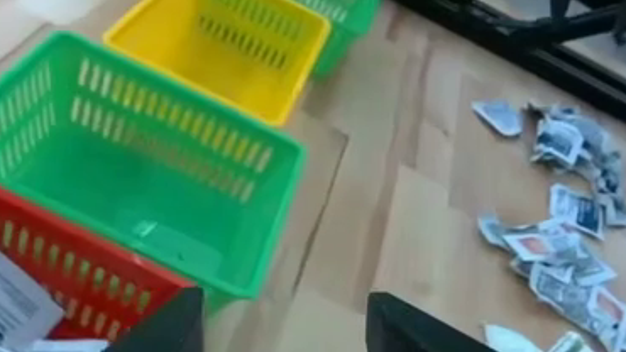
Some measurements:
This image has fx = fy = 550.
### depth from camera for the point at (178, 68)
40.2 centimeters

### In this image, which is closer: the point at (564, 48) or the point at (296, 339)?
the point at (296, 339)

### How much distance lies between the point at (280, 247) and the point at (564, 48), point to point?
53.0 centimeters

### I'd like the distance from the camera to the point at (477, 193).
45.5 centimeters

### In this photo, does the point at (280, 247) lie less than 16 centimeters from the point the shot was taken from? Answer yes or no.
no

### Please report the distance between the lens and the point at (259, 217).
29.1 centimeters

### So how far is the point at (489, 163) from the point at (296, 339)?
27.6 centimeters

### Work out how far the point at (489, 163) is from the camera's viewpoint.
49.3 centimeters

